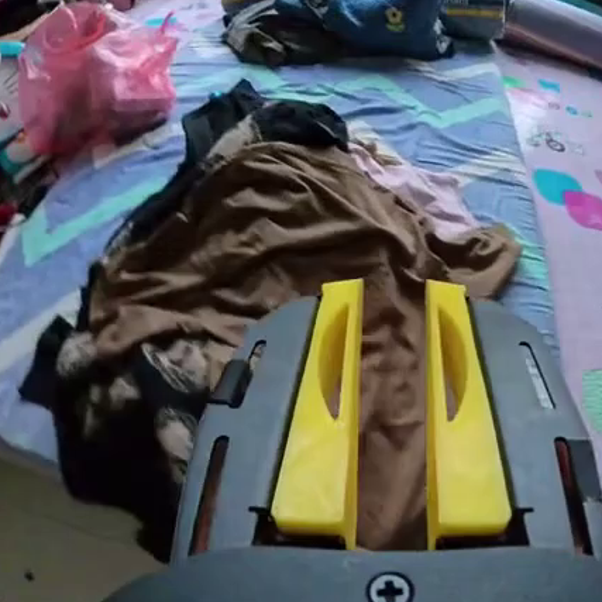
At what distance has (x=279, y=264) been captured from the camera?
0.43m

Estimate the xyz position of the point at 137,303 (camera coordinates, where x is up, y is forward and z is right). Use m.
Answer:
(-0.004, 0.454, -0.193)

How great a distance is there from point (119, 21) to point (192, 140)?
0.54 meters

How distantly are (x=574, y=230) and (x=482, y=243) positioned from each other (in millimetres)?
309

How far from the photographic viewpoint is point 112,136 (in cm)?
84.7

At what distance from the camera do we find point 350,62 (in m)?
1.00

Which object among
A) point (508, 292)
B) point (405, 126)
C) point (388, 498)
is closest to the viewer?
point (388, 498)

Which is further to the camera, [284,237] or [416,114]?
[416,114]

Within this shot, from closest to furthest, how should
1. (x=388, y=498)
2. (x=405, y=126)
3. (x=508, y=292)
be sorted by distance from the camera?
(x=388, y=498) → (x=508, y=292) → (x=405, y=126)

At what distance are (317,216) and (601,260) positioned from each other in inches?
24.78

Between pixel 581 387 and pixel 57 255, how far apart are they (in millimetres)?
929

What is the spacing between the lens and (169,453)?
0.35 m

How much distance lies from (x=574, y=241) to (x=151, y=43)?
106.5 centimetres

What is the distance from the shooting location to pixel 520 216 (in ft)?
2.16

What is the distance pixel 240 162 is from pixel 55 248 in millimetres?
443

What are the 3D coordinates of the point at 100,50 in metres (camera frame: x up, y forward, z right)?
(0.529, 0.729, -0.476)

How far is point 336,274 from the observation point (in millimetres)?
456

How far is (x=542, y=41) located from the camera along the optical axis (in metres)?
1.15

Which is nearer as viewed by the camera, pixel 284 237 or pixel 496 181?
pixel 284 237

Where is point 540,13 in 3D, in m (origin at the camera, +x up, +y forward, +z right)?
(1.133, 1.072, 0.851)

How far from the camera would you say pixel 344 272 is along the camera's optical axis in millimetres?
459

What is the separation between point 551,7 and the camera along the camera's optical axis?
1056mm
